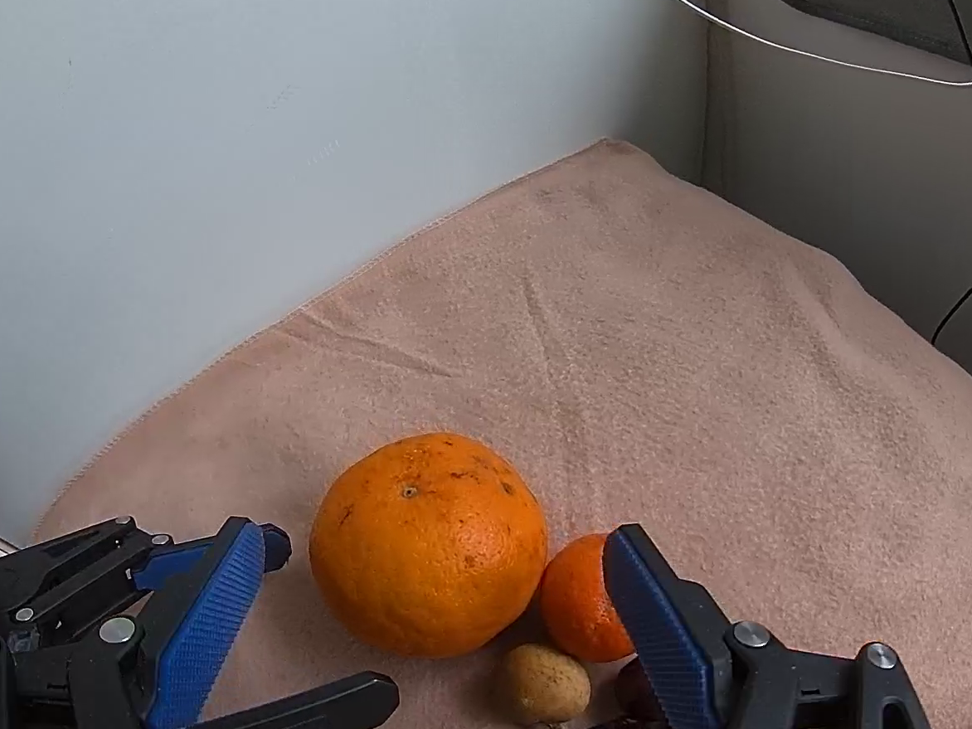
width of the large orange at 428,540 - 6.8 centimetres
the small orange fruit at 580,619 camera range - 12.8 centimetres
